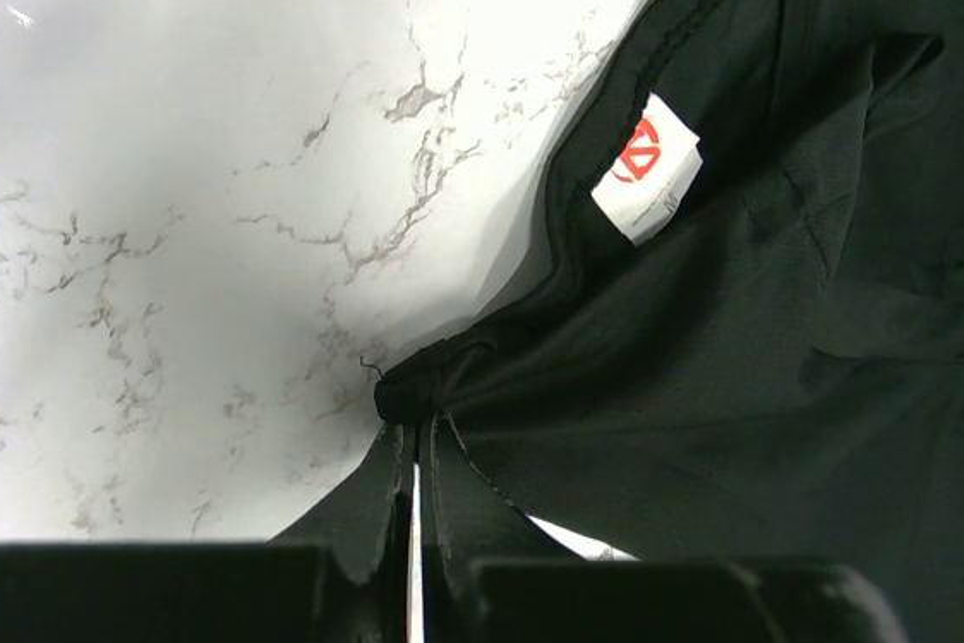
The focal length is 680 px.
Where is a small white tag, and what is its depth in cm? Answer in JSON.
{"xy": [642, 191], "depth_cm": 16.3}
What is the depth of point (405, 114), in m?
0.136
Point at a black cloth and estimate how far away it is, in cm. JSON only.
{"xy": [736, 384], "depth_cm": 19.0}
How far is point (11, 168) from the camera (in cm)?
10.6
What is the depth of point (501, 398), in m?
0.161
